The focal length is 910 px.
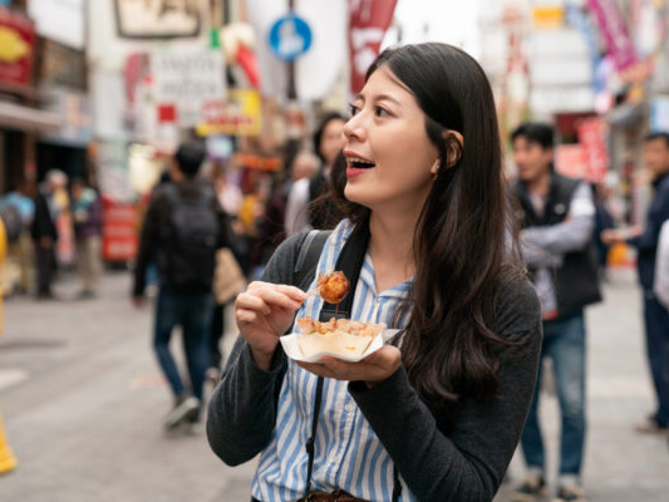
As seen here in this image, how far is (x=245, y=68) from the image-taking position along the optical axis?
51.6ft

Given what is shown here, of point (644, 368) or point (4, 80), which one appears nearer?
point (644, 368)

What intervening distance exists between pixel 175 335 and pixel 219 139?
2002cm

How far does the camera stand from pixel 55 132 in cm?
2050

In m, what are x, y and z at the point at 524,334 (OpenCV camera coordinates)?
(0.41, 0.18, 1.98)

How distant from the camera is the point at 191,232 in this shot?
7052 mm

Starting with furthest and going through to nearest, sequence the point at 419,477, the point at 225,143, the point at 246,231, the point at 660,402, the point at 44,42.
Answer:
the point at 225,143 > the point at 44,42 > the point at 246,231 > the point at 660,402 > the point at 419,477

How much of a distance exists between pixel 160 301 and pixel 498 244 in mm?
5363

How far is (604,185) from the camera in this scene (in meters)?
22.0

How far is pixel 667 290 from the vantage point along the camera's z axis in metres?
4.97

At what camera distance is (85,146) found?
24.5 meters

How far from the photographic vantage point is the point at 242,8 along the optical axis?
16.9 m

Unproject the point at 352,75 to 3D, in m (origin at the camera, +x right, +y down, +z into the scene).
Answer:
(0.13, -1.26, 6.57)

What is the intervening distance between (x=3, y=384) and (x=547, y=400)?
521 cm

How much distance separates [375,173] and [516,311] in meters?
0.43

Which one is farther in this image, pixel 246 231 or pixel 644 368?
pixel 246 231

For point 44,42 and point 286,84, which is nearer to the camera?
point 286,84

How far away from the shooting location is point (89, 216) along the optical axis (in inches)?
660

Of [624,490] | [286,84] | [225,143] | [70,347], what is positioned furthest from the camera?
[225,143]

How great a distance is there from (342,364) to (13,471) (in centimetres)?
502

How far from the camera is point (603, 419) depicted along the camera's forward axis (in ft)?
24.3

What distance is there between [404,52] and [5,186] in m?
20.1

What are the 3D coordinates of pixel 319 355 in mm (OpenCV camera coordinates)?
(-27, 191, 1655)
